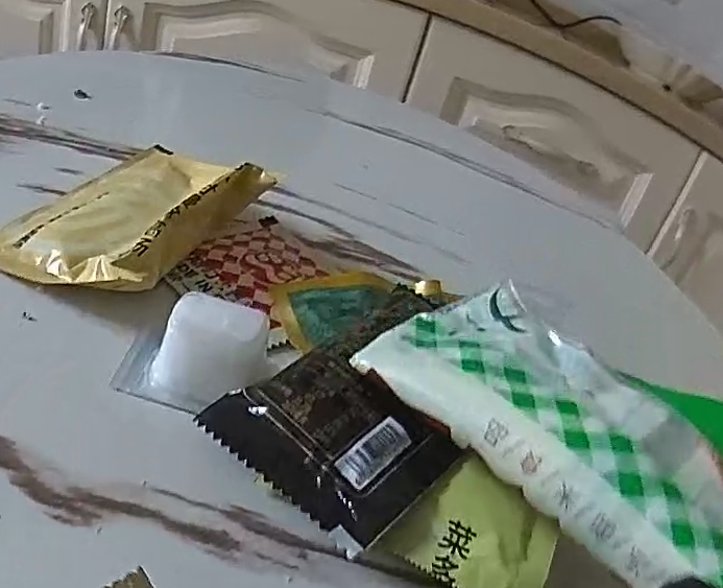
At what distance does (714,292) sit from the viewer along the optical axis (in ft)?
3.291

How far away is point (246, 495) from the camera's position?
0.199 metres

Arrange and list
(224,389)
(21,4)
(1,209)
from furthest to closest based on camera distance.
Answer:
(21,4) → (1,209) → (224,389)

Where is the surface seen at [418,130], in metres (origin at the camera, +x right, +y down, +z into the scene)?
(0.052, -0.140, 0.556)

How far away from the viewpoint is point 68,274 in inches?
9.59

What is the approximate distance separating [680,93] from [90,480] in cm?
130.6

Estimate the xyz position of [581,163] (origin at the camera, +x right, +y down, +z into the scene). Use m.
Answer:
(0.321, -0.203, 0.929)

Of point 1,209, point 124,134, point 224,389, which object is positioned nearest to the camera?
point 224,389

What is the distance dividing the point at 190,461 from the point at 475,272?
0.707 feet

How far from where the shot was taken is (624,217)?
96.3cm

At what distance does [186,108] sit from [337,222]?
6.65 inches

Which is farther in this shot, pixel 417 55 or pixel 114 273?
pixel 417 55

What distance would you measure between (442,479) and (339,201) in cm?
23.5

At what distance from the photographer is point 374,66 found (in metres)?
0.890

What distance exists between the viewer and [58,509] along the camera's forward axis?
0.572 feet

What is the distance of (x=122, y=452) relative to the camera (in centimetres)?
19.9

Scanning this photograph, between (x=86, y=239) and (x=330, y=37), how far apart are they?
2.306ft

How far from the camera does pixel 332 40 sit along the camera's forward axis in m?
0.875

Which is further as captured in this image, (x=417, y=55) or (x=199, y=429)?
(x=417, y=55)

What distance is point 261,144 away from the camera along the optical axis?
0.434m

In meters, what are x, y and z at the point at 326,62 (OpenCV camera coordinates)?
(-0.033, -0.324, 0.894)

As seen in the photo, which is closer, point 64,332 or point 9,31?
point 64,332

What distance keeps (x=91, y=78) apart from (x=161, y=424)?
36.0 centimetres
